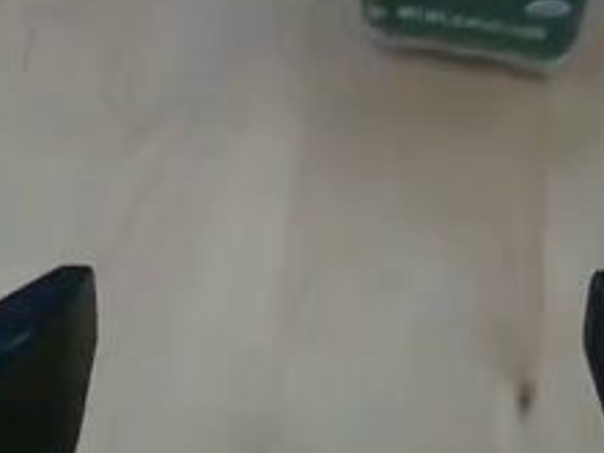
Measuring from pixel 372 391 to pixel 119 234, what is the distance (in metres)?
0.059

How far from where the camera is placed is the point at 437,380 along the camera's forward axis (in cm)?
16.5

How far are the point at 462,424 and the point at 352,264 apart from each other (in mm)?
35

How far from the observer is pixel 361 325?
0.169 metres

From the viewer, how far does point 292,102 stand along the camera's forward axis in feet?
0.610

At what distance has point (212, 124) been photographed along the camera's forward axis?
18.6 cm

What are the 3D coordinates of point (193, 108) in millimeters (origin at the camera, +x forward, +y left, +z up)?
(188, 24, 25)

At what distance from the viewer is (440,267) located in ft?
0.562

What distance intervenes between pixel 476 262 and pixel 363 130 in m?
0.035

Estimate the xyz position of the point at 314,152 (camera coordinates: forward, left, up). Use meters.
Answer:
(0.182, -0.002, 0.015)

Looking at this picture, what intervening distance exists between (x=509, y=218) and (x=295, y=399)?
5.3 centimetres

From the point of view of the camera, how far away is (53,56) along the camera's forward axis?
196mm

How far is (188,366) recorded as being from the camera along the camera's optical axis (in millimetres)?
170

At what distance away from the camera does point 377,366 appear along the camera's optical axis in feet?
0.547

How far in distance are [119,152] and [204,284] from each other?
0.035 metres

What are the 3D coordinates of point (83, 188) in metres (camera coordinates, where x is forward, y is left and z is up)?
(0.184, 0.046, 0.008)

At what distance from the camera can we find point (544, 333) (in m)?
0.166
